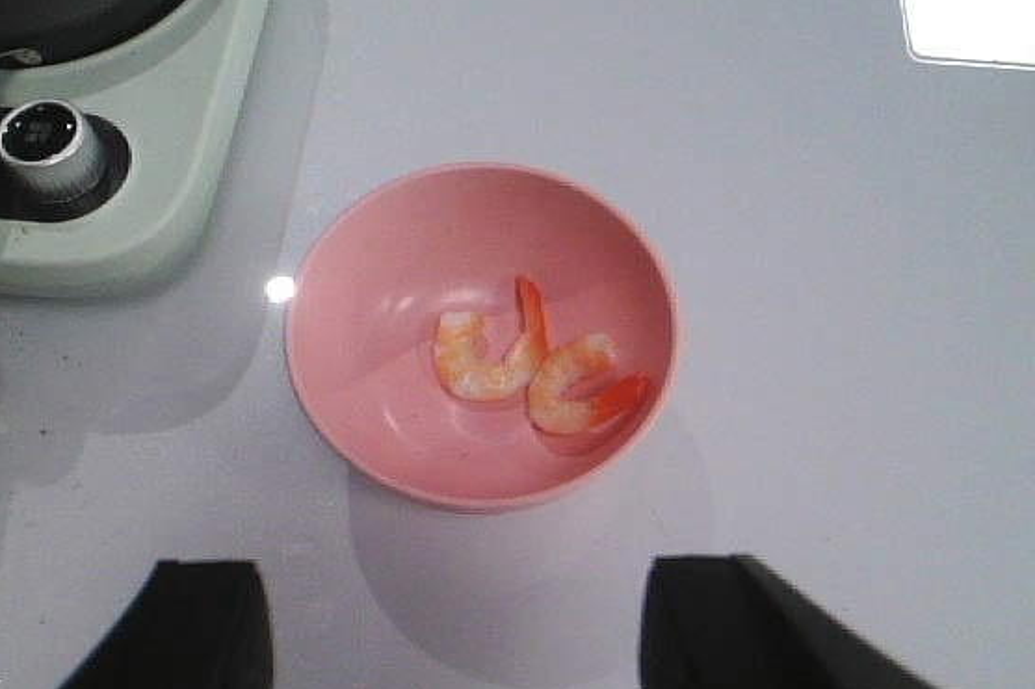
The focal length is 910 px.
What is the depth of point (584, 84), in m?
0.435
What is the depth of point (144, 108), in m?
0.358
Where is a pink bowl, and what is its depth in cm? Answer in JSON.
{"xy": [443, 242], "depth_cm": 35.5}
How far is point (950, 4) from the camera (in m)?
0.449
